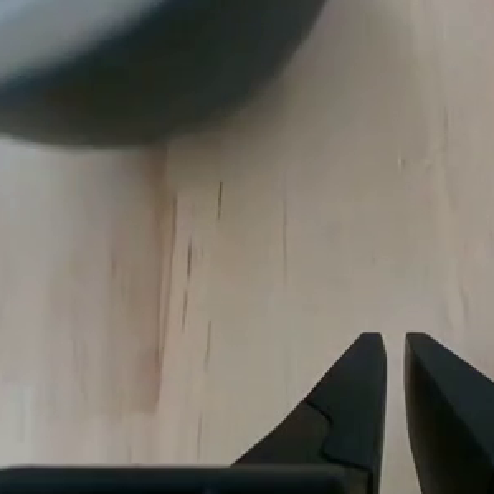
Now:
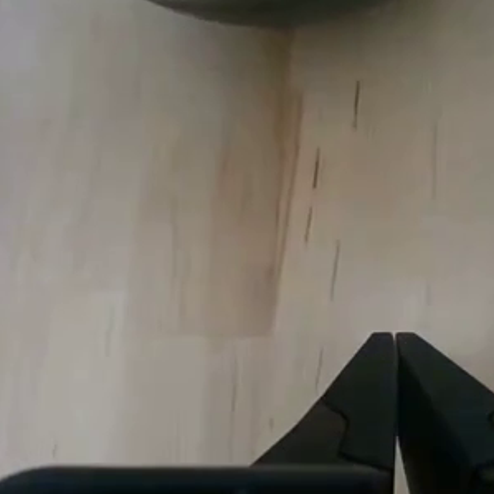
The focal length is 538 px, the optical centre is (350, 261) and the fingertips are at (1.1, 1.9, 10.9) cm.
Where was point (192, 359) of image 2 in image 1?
[93, 436]
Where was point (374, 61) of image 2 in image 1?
[233, 161]
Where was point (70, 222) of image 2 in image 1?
out of view
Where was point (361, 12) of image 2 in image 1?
[219, 120]
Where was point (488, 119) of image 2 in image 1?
[327, 202]
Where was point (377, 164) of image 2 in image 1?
[239, 250]
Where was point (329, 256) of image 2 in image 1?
[203, 335]
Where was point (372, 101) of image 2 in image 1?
[233, 196]
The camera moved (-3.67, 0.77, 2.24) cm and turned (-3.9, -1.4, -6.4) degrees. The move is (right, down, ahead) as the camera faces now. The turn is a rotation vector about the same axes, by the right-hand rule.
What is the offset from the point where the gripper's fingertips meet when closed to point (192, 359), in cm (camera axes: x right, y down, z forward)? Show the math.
In image 1: (93, 436)
Lens distortion: small
With the camera's turn undone = (93, 436) rotated by (3.9, 1.4, 6.4) degrees = (98, 367)
Disparity in x = 98 − 192 = -94 px
Pixels from centre = 98 − 350 = -252 px
Depth = (focal length × move right − pixels from centre × move ahead) / disparity = (538 × (-3.67) − (-252) × 2.24) / (-94) = (-1974.46 − (-564.48)) / (-94) = -1409.98 / (-94) = 15.0 cm
Right of the camera = (x − centre x) × depth / focal length = (192 − 350) × 15.0 / 538 = -4.4 cm
Down from the camera = (y − centre y) × depth / focal length = (359 − 261) × 15.0 / 538 = 2.7 cm
Offset = (right, down, depth) − fingertips = (-4.4, 2.7, 15.0) − (1.1, 1.9, 10.9) = (-5.5, 0.8, 4.1) cm
If I closed now, would that point be between the fingertips? no
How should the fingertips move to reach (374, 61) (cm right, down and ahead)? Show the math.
In image 1: (233, 161)
Lens distortion: small
With the camera's turn undone = (233, 161) rotated by (3.9, 1.4, 6.4) degrees = (259, 111)
Disparity in x = 259 − 374 = -115 px
Pixels from centre = 259 − 350 = -91 px
Depth = (focal length × move right − pixels from centre × move ahead) / disparity = (538 × (-3.67) − (-91) × 2.24) / (-115) = (-1974.46 − (-203.84)) / (-115) = -1770.62 / (-115) = 15.4 cm
Right of the camera = (x − centre x) × depth / focal length = (374 − 350) × 15.4 / 538 = 0.7 cm
Down from the camera = (y − centre y) × depth / focal length = (61 − 261) × 15.4 / 538 = -5.7 cm
Offset = (right, down, depth) − fingertips = (0.7, -5.7, 15.4) − (1.1, 1.9, 10.9) = (-0.4, -7.6, 4.5) cm
If I closed now, would that point be between the fingertips? no
